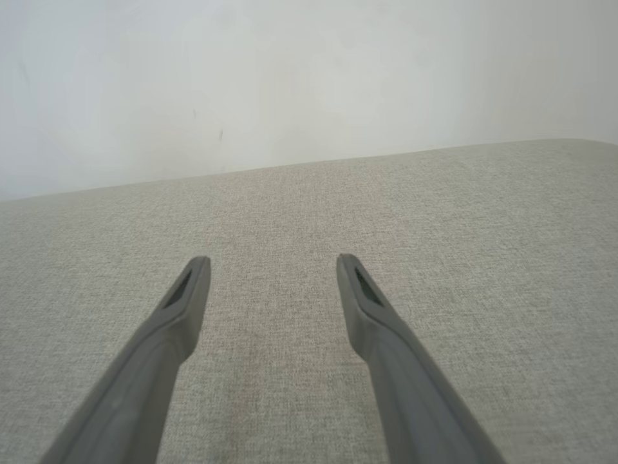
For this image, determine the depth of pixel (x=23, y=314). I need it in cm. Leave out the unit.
17.6
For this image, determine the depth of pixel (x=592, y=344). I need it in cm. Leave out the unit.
14.1
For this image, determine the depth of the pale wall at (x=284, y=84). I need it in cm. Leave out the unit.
46.1
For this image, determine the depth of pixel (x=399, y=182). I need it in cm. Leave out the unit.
28.7
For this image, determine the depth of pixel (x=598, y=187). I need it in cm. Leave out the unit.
25.7
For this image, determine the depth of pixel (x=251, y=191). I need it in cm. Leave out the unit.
29.6
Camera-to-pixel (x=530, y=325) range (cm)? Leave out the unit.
15.0
